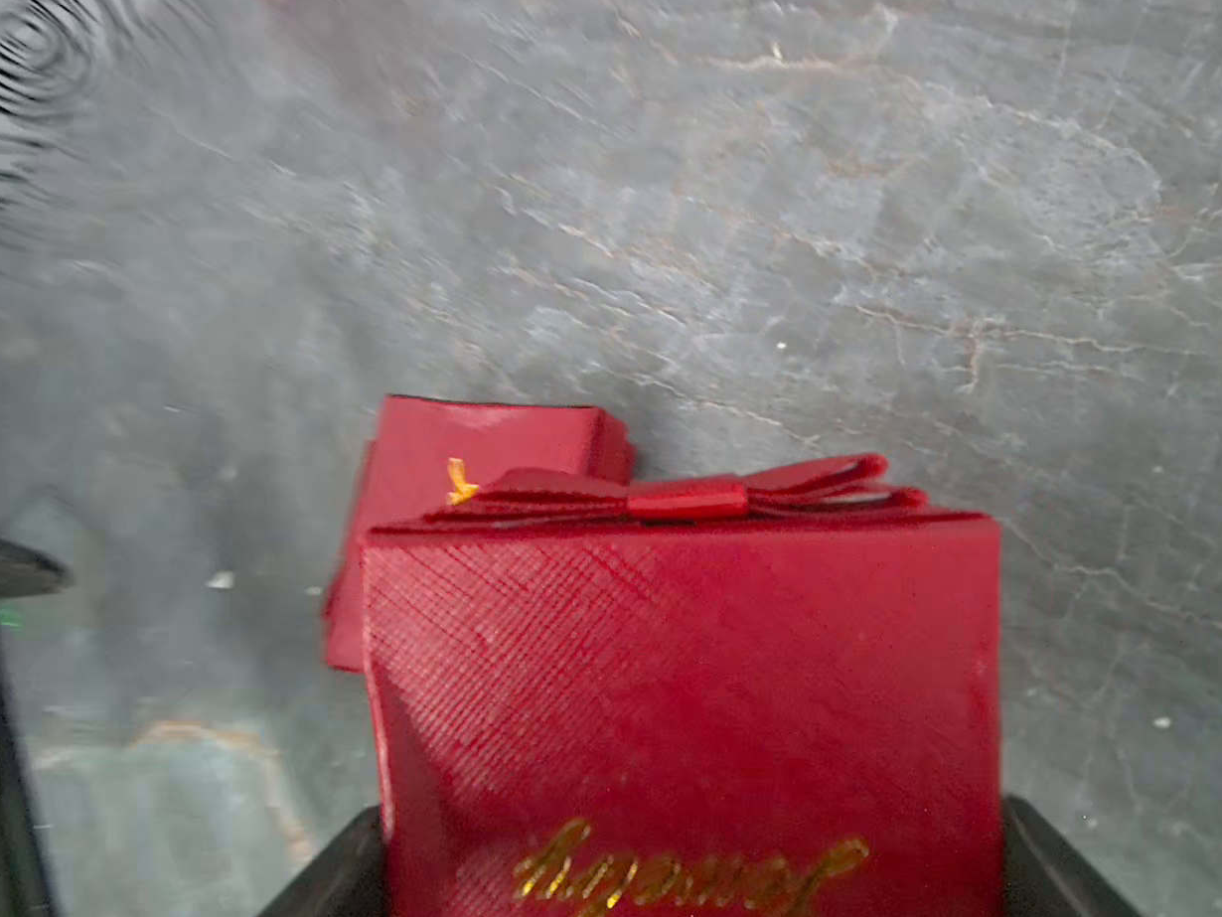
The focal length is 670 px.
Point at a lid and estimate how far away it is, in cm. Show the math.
Pixel: (685, 689)
Opposite edges: (380, 766), (999, 766)
Size in pixels = 999 - 380 = 619 px
Physical size ≈ 7.4 cm
Distance from the camera = focal length * physical size / size in pixels = 670 * 7.4 / 619 = 8.0 cm
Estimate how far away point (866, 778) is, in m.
0.079
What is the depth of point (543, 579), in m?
0.080
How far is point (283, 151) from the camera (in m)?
0.343
